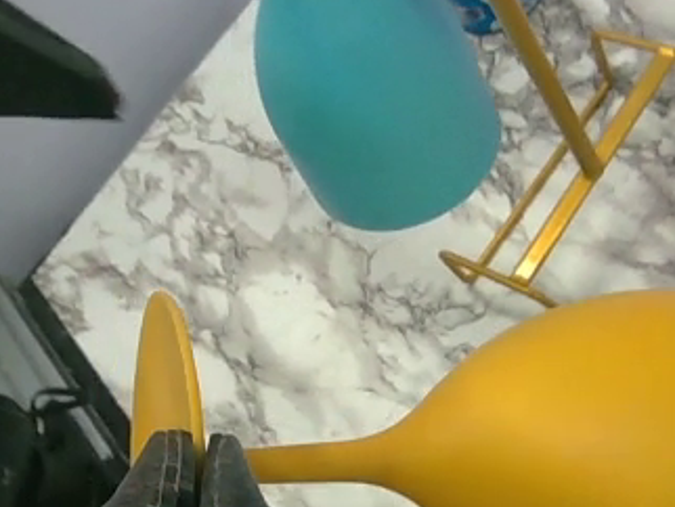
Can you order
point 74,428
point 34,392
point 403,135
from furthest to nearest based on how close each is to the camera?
point 34,392, point 74,428, point 403,135

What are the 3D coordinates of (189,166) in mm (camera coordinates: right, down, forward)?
(-128, -74, 710)

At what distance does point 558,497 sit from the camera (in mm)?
174

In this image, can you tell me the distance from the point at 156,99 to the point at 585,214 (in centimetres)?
45.7

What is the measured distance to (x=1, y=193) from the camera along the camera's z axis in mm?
750

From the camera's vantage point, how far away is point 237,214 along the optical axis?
65.3cm

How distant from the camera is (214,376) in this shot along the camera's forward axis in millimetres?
590

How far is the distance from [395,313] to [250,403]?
119mm

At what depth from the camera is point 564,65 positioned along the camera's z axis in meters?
0.56

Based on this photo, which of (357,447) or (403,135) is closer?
(357,447)

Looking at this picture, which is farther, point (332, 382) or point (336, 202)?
point (332, 382)

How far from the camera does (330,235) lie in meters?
0.60

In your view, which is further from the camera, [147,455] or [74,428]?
[74,428]

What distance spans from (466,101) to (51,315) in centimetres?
52.5

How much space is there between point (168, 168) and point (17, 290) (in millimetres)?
197

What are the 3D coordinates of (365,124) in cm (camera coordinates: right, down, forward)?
(0.9, -4.4, 29.4)

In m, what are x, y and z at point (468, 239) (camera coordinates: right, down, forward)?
(0.081, -0.007, 0.537)

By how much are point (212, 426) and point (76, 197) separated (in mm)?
336

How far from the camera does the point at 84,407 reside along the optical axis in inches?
25.27

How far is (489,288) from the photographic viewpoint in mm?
514

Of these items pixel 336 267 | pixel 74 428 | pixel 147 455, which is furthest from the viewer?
pixel 74 428

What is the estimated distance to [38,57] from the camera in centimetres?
17.2

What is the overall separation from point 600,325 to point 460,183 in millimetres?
138
